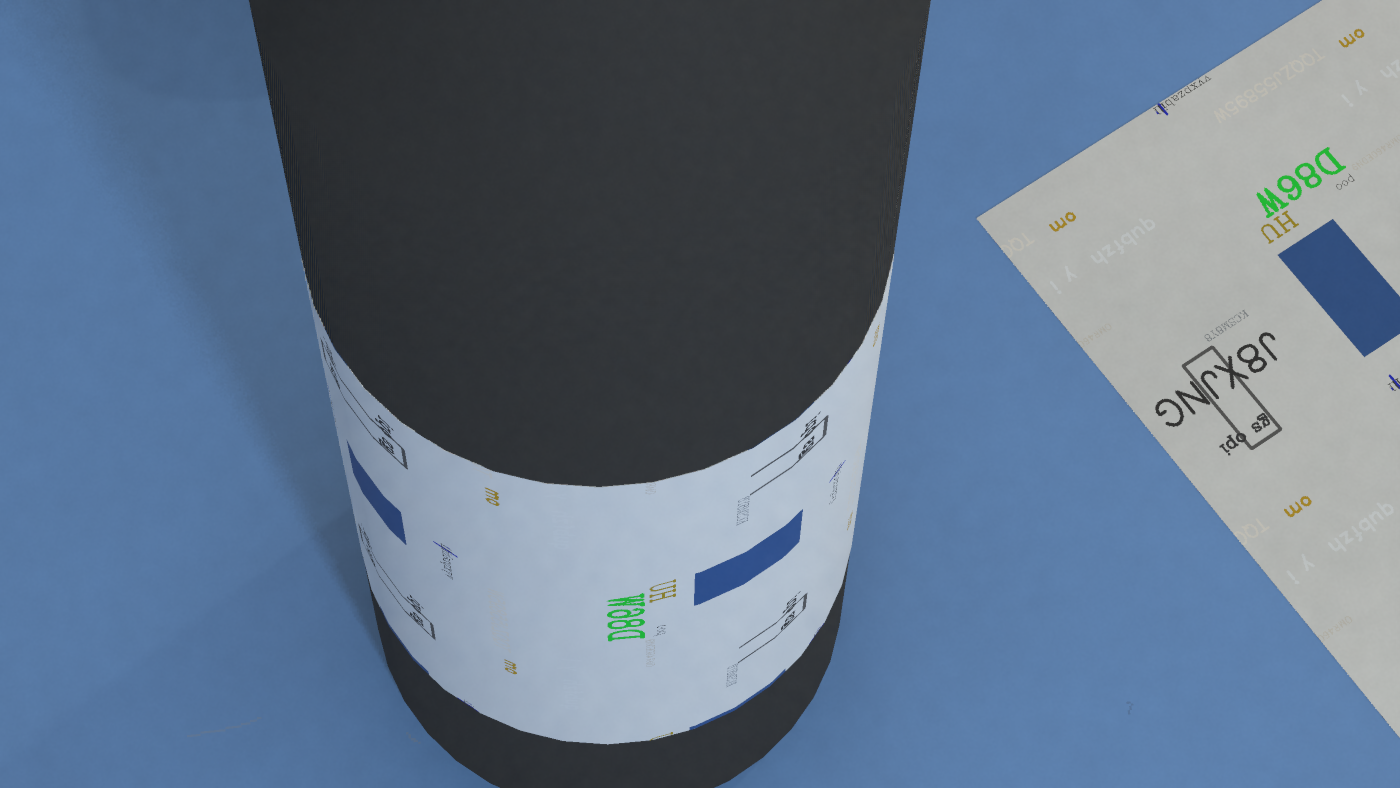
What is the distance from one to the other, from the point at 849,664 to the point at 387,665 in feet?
0.283

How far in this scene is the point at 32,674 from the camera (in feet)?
2.096

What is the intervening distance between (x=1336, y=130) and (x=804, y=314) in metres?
0.259

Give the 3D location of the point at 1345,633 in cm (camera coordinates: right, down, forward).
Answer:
(12.1, 4.5, 64.6)

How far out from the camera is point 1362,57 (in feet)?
2.286

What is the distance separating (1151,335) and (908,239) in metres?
0.051

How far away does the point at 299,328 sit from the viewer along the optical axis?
669 millimetres

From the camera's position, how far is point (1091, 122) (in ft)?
2.264

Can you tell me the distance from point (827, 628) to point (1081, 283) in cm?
10.3

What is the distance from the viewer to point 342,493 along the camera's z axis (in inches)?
25.77

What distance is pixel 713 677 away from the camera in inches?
22.60

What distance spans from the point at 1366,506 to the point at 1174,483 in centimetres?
3.7

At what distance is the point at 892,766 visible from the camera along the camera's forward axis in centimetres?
63.4

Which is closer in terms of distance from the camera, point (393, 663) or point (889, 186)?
point (889, 186)

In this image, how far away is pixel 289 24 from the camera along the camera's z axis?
0.422 meters

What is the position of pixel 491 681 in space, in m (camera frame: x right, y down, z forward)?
(-0.035, 0.048, 0.576)

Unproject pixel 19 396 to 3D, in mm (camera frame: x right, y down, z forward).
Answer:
(-131, 0, 662)

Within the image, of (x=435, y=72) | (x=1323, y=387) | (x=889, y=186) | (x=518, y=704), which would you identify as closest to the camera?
(x=435, y=72)

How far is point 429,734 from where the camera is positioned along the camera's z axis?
634 millimetres

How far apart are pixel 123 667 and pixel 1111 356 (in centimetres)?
19.9

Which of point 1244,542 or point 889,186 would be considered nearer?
point 889,186

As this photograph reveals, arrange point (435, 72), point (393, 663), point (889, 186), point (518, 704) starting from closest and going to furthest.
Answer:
point (435, 72)
point (889, 186)
point (518, 704)
point (393, 663)
